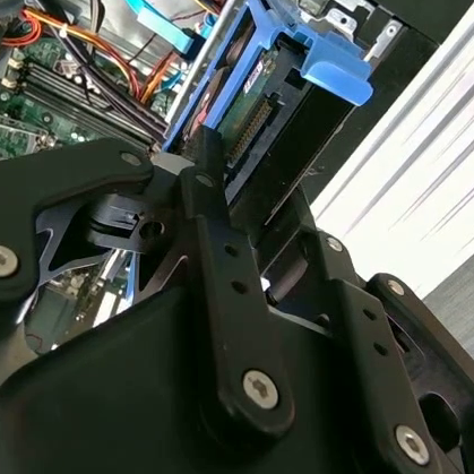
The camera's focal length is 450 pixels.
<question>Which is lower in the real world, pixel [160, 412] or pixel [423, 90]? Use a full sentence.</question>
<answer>The one that's lower is pixel [423, 90].</answer>
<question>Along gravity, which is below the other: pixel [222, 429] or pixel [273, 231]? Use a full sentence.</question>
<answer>Of pixel [222, 429] and pixel [273, 231], pixel [273, 231] is lower.</answer>
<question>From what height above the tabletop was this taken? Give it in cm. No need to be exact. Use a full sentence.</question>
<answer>The camera is 42 cm above the tabletop.</answer>
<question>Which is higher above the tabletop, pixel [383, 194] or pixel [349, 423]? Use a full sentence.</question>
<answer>Of pixel [383, 194] and pixel [349, 423], pixel [349, 423] is higher.</answer>
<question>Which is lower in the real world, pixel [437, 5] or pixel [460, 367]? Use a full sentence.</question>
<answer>Of pixel [437, 5] and pixel [460, 367], pixel [437, 5] is lower.</answer>
